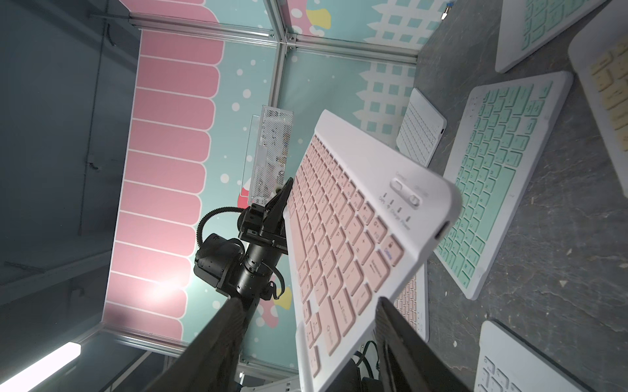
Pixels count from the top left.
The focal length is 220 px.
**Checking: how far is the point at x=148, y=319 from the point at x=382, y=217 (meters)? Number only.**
0.99

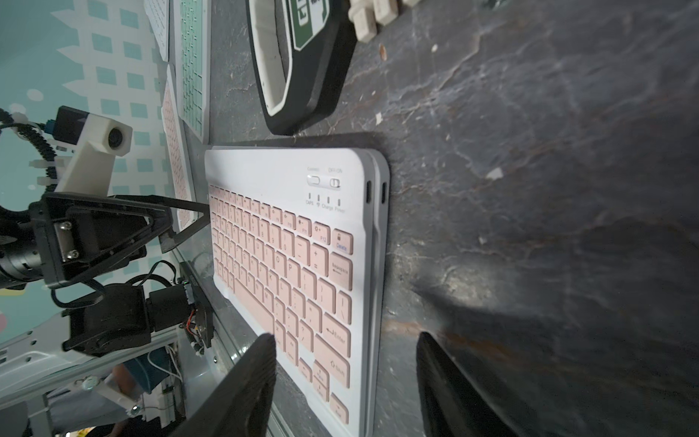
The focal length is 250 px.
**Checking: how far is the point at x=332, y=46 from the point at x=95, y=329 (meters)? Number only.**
0.45

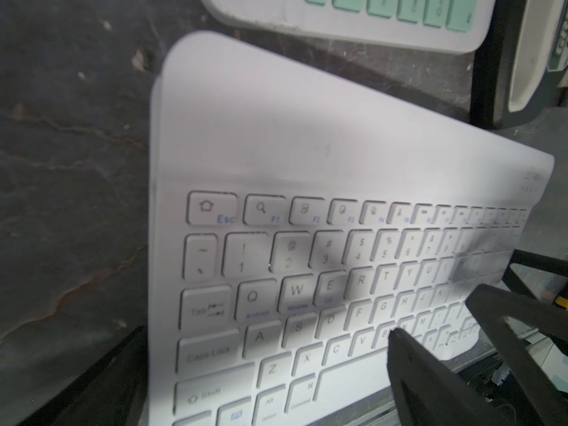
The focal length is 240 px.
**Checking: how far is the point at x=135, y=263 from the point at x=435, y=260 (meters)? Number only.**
0.16

